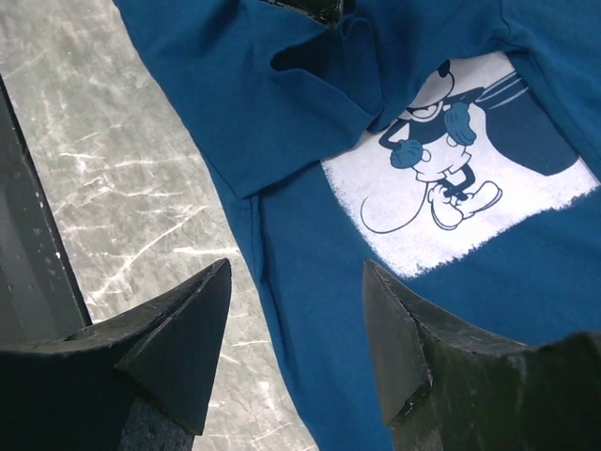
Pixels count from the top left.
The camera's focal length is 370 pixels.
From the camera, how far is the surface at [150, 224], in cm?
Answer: Around 32.1 cm
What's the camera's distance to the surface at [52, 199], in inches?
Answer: Around 13.7 in
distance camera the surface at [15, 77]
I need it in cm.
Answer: Around 36.5 cm
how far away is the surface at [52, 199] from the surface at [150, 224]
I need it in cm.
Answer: Around 11.2 cm
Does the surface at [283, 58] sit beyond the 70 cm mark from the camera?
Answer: No
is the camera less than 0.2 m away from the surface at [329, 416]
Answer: No
